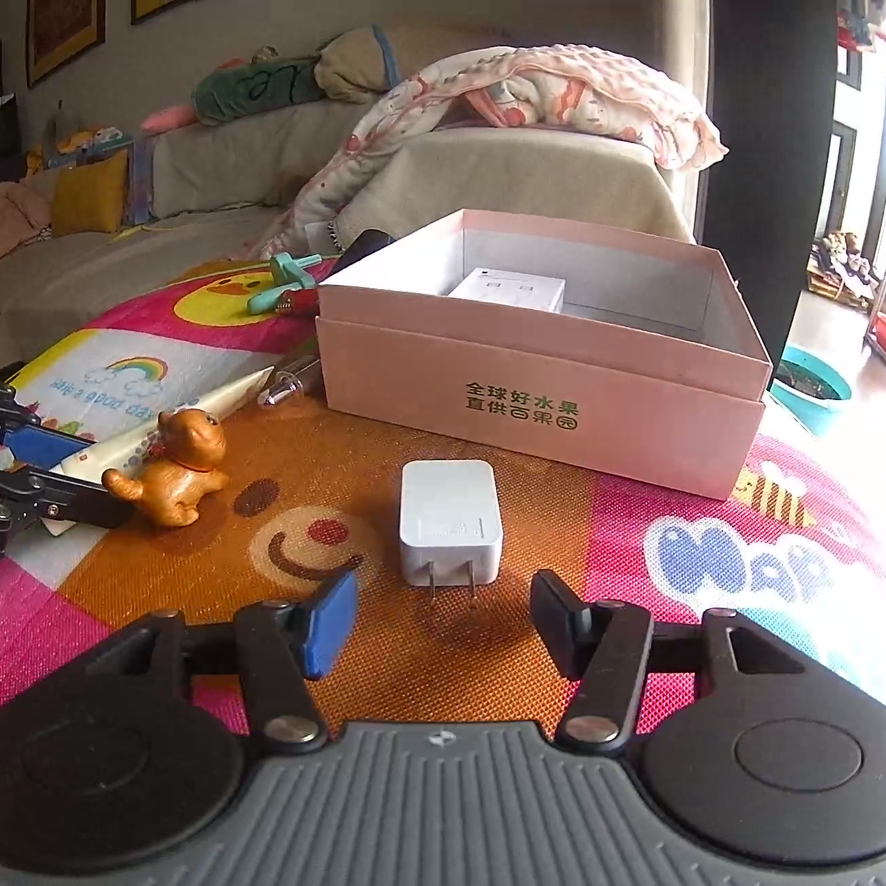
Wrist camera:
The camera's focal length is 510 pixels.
Q: The charger at 450,522 from the box at 536,403, distance (inches)?
A: 2.8 in
Q: Which is closer to where the photo was taken from, the box at 536,403 or the charger at 450,522?
A: the charger
Q: The charger at 450,522: how wide (inches)?
A: 1.3 in
Q: Estimate the distance that separates the dog at 179,471 and the tube at 142,439. (in inches)
A: 1.5 in
